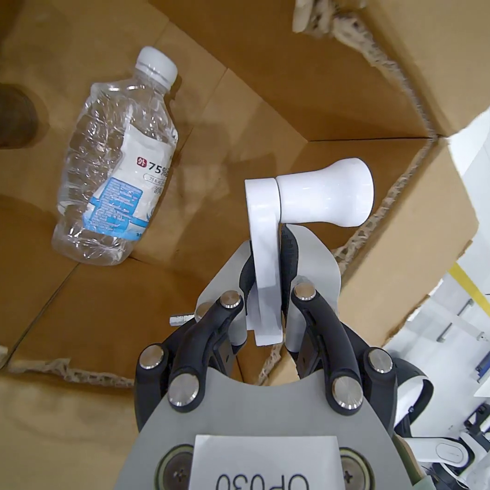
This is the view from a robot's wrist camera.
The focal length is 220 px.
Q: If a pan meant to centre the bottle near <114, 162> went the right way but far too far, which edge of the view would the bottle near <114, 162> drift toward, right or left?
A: right
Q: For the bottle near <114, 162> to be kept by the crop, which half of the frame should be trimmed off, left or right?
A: right
